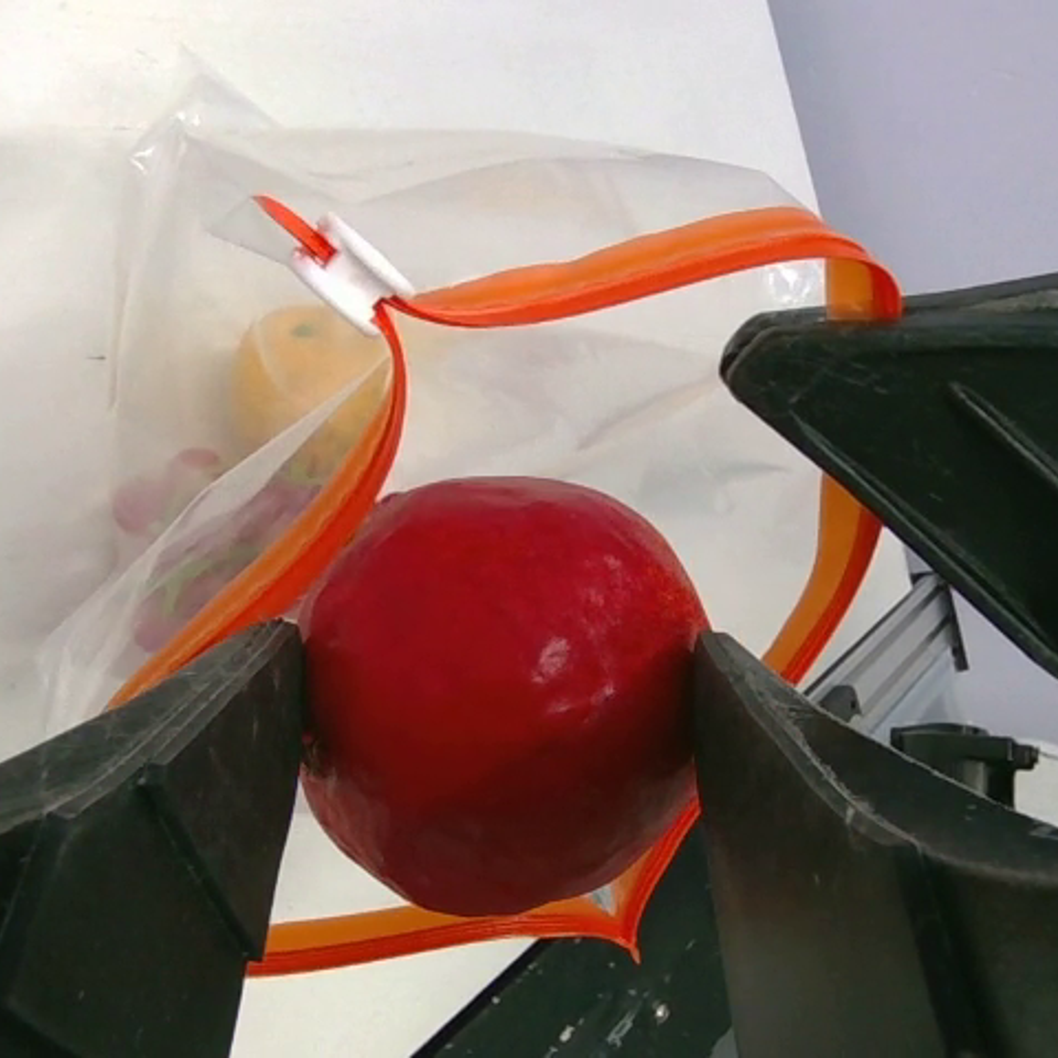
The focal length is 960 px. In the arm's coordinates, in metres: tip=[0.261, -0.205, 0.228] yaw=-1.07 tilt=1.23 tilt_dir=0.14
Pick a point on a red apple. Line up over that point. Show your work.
Red apple: at (503, 622)
Where the gripper would land: (496, 645)
Offset right in the image ≈ -0.015 m
Offset up in the image ≈ 0.001 m
Image right, in the arm's axes = (cos(yaw), sin(yaw)) = (cos(-1.07), sin(-1.07)) = (0.480, -0.877)
Image up, in the arm's axes = (-sin(yaw), cos(yaw)) = (0.877, 0.480)
Move = offset right × image right + offset up × image up = -0.015 × (0.480, -0.877) + 0.001 × (0.877, 0.480) = (-0.006, 0.014) m
Goal = tip + move = (0.261, -0.205) + (-0.006, 0.014) = (0.255, -0.191) m
Length of the move = √((-0.006)² + 0.014²) = 0.015 m
Already lined up (within 0.02 m)? 0.015 < 0.02, so yes
